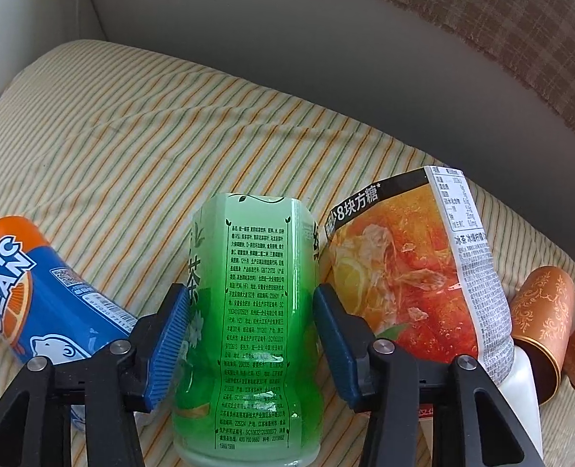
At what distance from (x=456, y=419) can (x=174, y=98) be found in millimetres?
239

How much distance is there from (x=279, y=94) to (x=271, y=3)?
122 millimetres

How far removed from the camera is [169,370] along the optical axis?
0.264 ft

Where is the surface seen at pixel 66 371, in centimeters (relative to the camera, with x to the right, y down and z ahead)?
(-6.2, 4.2, 6.0)

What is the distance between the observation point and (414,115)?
28.3 centimetres

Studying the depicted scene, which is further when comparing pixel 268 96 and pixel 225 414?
pixel 268 96

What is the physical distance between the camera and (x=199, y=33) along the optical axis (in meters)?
0.281

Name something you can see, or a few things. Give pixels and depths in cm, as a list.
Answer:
- green tea bottle (256, 326): 10.0 cm
- striped cloth (113, 145): 17.3 cm
- red tea bottle (408, 274): 9.6 cm

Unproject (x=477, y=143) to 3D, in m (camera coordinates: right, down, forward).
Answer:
(0.219, -0.095, 0.271)

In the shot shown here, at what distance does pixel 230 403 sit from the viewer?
3.50 inches

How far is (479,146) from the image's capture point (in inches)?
10.77

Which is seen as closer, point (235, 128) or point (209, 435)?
point (209, 435)

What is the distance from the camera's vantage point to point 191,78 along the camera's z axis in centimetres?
19.9

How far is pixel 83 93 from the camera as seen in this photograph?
0.186 m

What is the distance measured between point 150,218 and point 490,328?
0.590 ft

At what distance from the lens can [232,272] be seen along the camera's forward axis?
0.106 meters

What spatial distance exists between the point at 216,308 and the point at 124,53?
9.99 inches

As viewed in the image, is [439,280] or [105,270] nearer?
[439,280]
